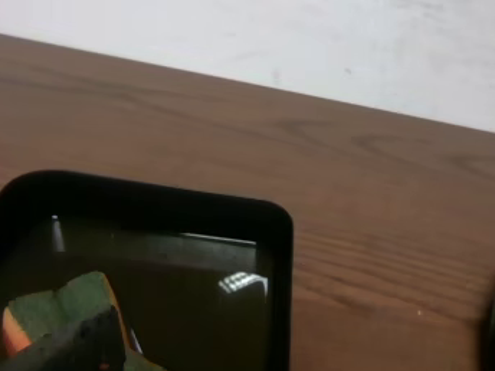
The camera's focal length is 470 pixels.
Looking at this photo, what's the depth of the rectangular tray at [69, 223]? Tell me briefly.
About 333 millimeters from the camera.
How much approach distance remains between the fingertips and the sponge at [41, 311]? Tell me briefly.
Estimated 106 millimeters.
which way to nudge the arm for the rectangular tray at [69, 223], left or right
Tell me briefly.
Left!
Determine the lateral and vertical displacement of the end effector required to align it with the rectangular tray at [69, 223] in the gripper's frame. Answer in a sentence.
You'd move 171 millimeters left and 111 millimeters down.
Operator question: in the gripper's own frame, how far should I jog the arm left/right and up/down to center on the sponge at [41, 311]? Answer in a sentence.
You'd move 134 millimeters left and 96 millimeters down.
